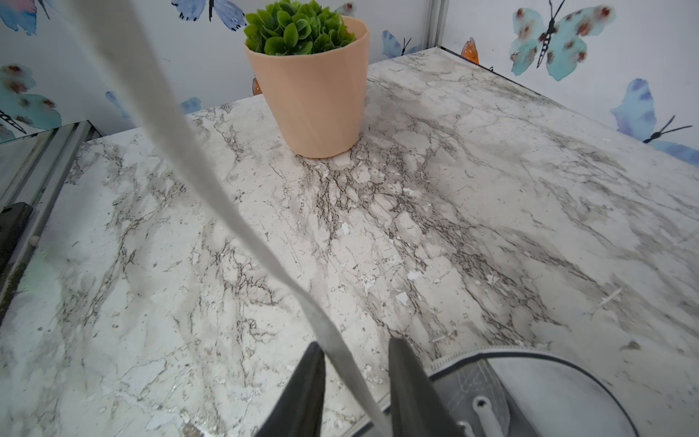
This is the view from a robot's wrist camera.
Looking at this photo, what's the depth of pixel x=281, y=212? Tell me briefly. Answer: Close to 0.276m.
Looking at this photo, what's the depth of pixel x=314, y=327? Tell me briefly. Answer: Close to 0.198m.
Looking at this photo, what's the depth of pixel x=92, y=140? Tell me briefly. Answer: Close to 0.399m.
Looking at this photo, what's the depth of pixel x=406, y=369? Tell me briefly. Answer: Close to 0.077m.
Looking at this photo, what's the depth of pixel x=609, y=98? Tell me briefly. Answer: Close to 0.355m.
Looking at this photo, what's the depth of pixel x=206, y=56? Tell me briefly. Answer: Close to 0.453m.
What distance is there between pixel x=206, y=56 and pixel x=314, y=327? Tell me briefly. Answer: Roughly 0.502m in a straight line.
